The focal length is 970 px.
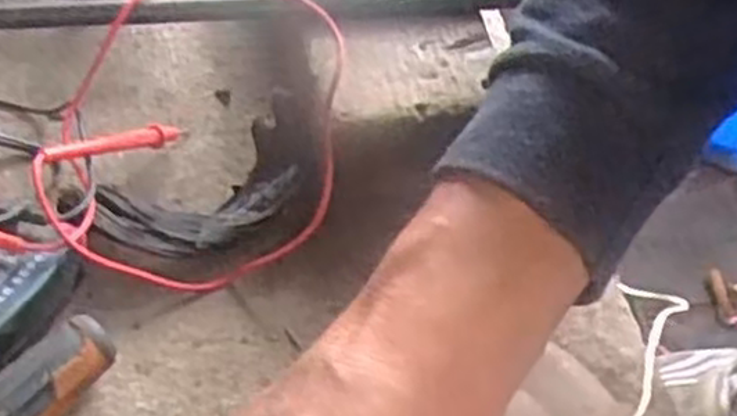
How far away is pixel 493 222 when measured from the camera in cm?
30.3

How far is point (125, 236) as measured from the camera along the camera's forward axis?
441mm

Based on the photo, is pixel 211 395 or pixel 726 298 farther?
pixel 726 298

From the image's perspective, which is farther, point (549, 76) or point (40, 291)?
point (40, 291)

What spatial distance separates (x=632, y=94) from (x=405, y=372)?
12.3 cm

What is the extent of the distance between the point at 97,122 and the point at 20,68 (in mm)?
69

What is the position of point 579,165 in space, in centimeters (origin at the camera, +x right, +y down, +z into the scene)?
(6.8, -1.4, 31.5)

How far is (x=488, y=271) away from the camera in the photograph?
0.983 ft

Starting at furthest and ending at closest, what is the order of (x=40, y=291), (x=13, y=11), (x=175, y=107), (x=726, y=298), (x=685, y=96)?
(x=726, y=298)
(x=175, y=107)
(x=13, y=11)
(x=40, y=291)
(x=685, y=96)

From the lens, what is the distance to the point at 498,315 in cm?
30.1

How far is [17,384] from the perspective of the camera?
382 mm

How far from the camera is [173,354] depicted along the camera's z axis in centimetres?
43.1

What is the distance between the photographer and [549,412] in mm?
409

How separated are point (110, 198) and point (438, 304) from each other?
8.70 inches

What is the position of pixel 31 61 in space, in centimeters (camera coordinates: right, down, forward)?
(-19.5, -8.4, 55.0)

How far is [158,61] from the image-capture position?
55.0 cm

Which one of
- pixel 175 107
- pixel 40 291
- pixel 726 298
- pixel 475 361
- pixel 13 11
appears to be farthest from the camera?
pixel 726 298

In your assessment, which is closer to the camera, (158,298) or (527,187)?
(527,187)

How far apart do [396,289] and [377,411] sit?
1.58 inches

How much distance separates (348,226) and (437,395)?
21.1 centimetres

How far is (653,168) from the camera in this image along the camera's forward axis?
0.33 metres

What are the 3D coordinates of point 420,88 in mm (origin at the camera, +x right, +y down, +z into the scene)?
(24, -57, 459)

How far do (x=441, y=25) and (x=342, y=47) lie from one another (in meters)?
0.05
